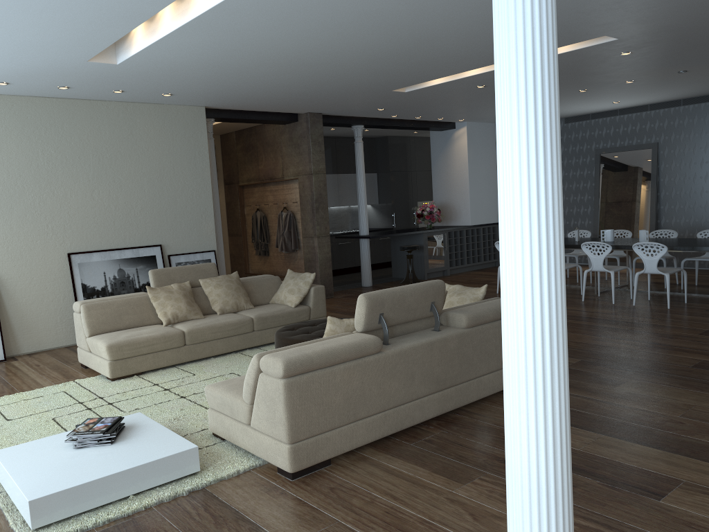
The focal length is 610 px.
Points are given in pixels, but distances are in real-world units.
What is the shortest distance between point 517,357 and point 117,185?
7199 mm

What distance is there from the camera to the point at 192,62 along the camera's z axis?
6.03 meters

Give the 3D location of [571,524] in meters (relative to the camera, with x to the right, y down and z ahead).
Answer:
(0.60, 0.71, 1.70)

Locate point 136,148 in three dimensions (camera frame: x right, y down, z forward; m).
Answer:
(-2.83, -1.52, 7.96)

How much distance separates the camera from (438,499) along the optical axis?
3147mm

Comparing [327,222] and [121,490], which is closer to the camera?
[121,490]

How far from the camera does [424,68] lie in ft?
22.8

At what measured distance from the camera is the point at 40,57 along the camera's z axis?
5.49m

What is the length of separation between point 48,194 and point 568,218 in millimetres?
9708

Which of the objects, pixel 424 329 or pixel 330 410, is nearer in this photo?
pixel 330 410

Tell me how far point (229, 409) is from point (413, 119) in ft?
27.8

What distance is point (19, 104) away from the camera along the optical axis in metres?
7.07

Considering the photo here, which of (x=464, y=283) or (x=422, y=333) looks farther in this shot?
(x=464, y=283)

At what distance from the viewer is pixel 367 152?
14.1m

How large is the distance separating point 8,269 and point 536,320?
7.05 metres

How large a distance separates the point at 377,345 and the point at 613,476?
1.49m

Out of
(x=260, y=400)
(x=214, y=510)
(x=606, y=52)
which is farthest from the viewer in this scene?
(x=606, y=52)

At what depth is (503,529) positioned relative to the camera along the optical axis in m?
2.83

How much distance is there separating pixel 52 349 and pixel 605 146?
33.5 ft

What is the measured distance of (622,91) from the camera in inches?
376

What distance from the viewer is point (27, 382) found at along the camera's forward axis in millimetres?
5936

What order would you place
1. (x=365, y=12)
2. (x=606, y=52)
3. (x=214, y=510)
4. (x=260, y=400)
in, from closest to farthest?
(x=214, y=510) → (x=260, y=400) → (x=365, y=12) → (x=606, y=52)

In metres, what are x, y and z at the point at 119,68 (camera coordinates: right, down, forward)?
(-2.33, -1.96, 6.10)
